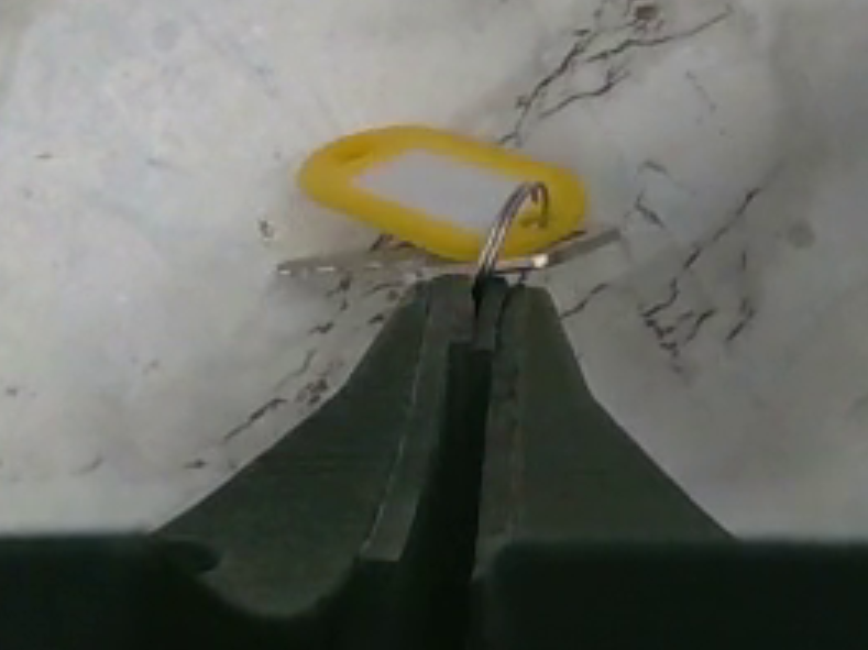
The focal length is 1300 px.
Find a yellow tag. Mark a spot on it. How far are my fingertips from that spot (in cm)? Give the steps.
Where the fingertips would meet: pixel (483, 315), depth ≈ 14.9 cm
Yellow tag: pixel (424, 186), depth ≈ 18.5 cm
Ahead = object depth - fingertip depth = 18.5 - 14.9 = 3.6 cm
Right of the fingertips ≈ -1.0 cm
Down from the fingertips ≈ -1.4 cm
Total distance = √(ahead² + right² + down²) = √(3.6² + (-1.0)² + (-1.4)²) = 4.0 cm
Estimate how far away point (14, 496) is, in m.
0.185
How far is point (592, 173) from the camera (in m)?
0.197
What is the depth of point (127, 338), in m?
0.188
